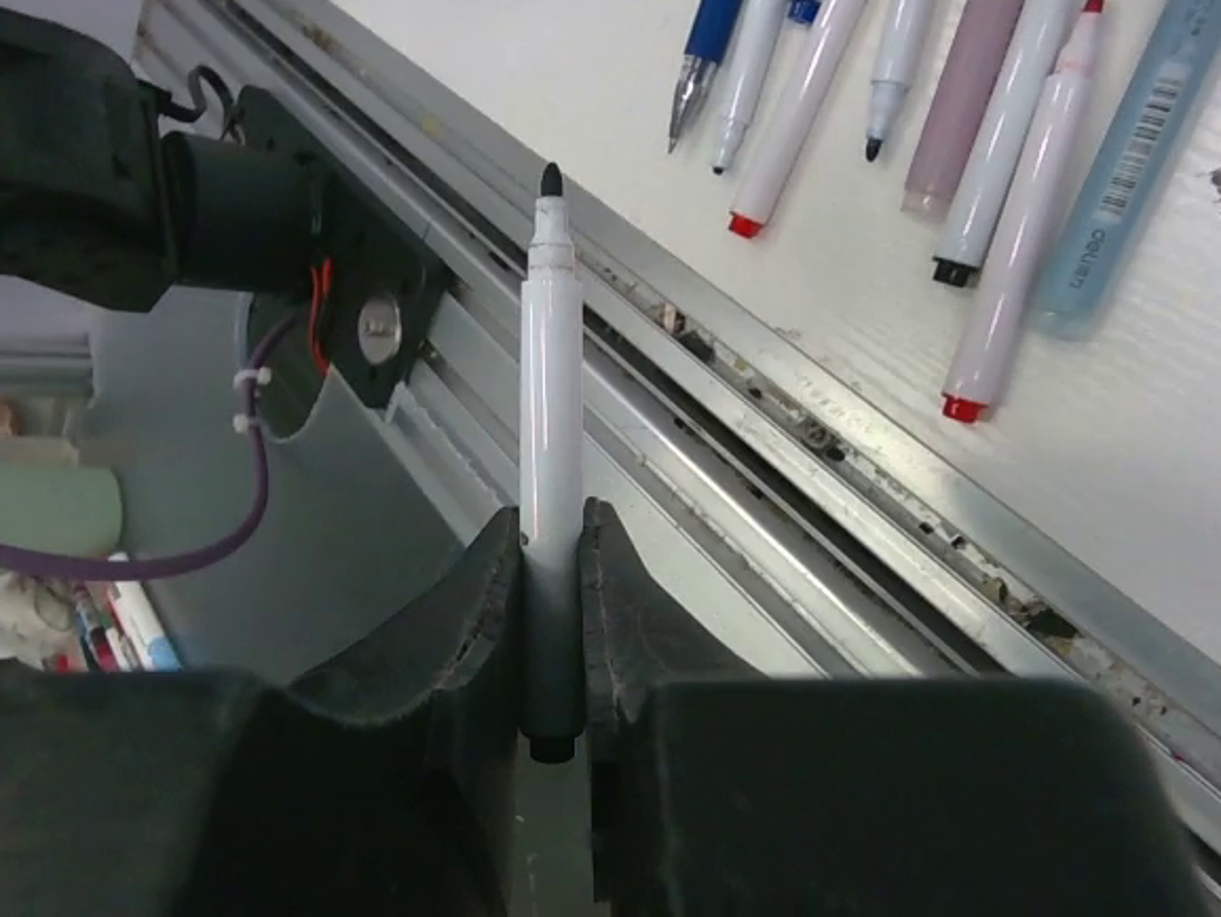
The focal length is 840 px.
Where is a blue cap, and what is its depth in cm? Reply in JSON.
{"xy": [801, 7], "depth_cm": 20.1}
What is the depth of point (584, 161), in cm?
26.5
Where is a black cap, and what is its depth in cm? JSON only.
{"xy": [955, 273], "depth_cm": 17.7}
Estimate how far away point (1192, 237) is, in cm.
15.3
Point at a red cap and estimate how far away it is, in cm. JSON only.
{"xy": [966, 410], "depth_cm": 17.8}
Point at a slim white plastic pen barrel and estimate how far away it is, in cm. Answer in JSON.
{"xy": [979, 368], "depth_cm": 17.6}
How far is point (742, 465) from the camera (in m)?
0.235
